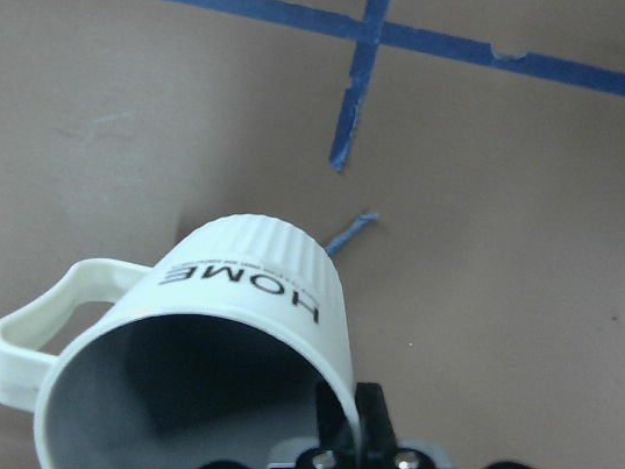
Of the spot at (189,356) and the spot at (473,454), the one sitting further away is the spot at (473,454).
The z-distance from the camera to the spot at (546,390) is 27.8 centimeters.
The Euclidean distance from the spot at (473,454) to the spot at (221,171) measures 19.7 centimeters.
In this image, the depth of the spot at (146,90) is roughly 24.6 centimeters.
The distance between the lens and the spot at (221,171) is 25.4 centimeters.
Looking through the camera, the spot at (126,277) is about 23.8 centimeters away.
Along the camera's viewing axis, the spot at (179,26) is 23.9 centimeters out.
